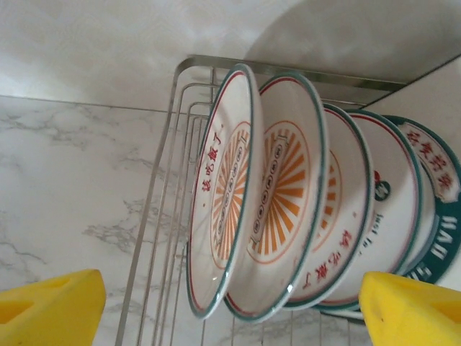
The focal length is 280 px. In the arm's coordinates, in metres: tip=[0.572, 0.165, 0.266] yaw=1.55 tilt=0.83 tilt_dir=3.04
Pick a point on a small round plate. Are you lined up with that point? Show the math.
Small round plate: at (348, 212)
Spot straight below the gripper: (221, 288)
Gap right in the image ≈ 0.091 m
Gap up in the image ≈ 0.051 m
Image right, in the arm's axes = (cos(yaw), sin(yaw)) = (cos(1.55), sin(1.55)) = (0.021, 1.000)
Image up, in the arm's axes = (-sin(yaw), cos(yaw)) = (-1.000, 0.021)
Move = gap right * image right + gap up * image up = 0.091 * (0.021, 1.000) + 0.051 * (-1.000, 0.021) = (-0.049, 0.092) m
New position = tip + move = (0.572, 0.165) + (-0.049, 0.092) = (0.523, 0.257) m
Distance to move = sqrt((-0.049)^2 + 0.092^2) = 0.104 m
Lined up (within 0.02 m)? 0.104 >= 0.02, so no
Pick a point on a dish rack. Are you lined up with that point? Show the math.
Dish rack: at (155, 317)
Spot straight below the gripper: (221, 288)
Gap right in the image ≈ -0.061 m
Gap up in the image ≈ -0.028 m
Image right, in the arm's axes = (cos(yaw), sin(yaw)) = (cos(1.55), sin(1.55)) = (0.021, 1.000)
Image up, in the arm's axes = (-sin(yaw), cos(yaw)) = (-1.000, 0.021)
Move = gap right * image right + gap up * image up = -0.061 * (0.021, 1.000) + (-0.028) * (-1.000, 0.021) = (0.027, -0.062) m
New position = tip + move = (0.572, 0.165) + (0.027, -0.062) = (0.599, 0.103) m
Distance to move = sqrt(0.027^2 + (-0.062)^2) = 0.068 m
Lined up (within 0.02 m)? 0.068 >= 0.02, so no
